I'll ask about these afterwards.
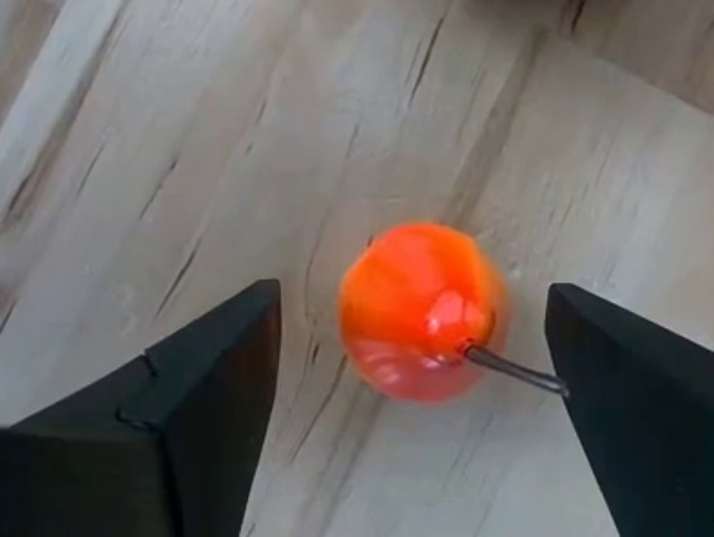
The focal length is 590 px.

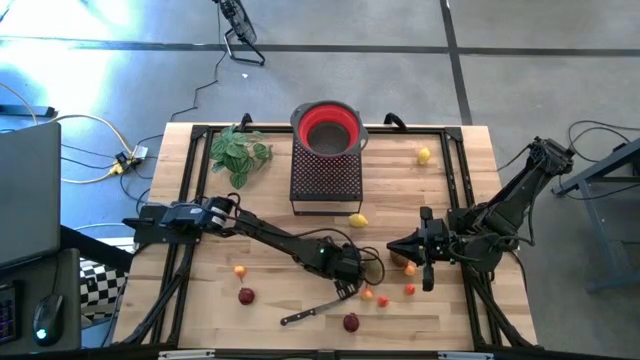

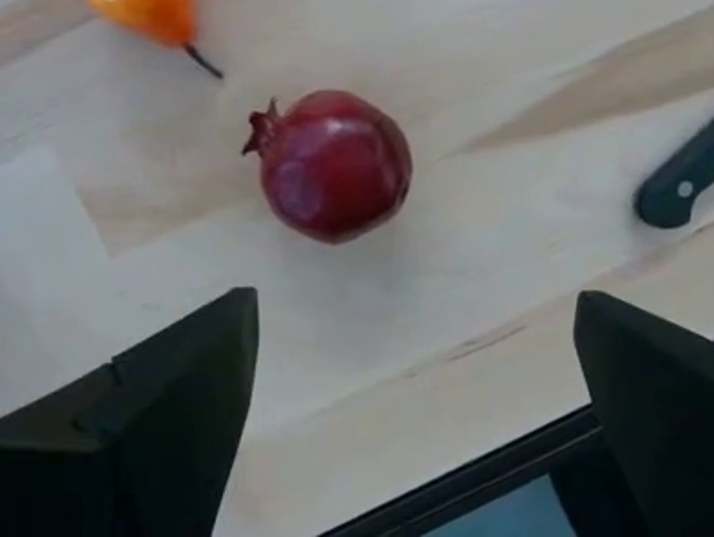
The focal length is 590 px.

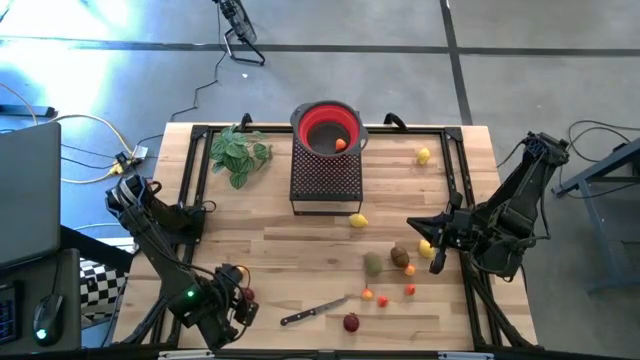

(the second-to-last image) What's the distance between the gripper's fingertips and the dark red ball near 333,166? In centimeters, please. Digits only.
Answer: 7.1
